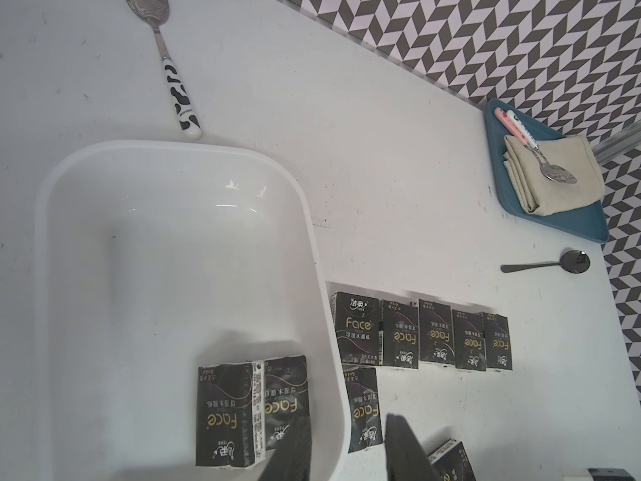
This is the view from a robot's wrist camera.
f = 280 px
Of the two, pixel (x=136, y=107) and pixel (x=251, y=53), the one nearest the camera is pixel (x=136, y=107).
Measured from the camera, pixel (x=300, y=400) is 8.9in away.
The additional distance from the camera to pixel (x=553, y=415), beyond pixel (x=198, y=86), is 2.7in.
Pixel (x=0, y=134) lies at roughly 8.9in from the camera.
The depth at pixel (x=121, y=157) is 8.0in.
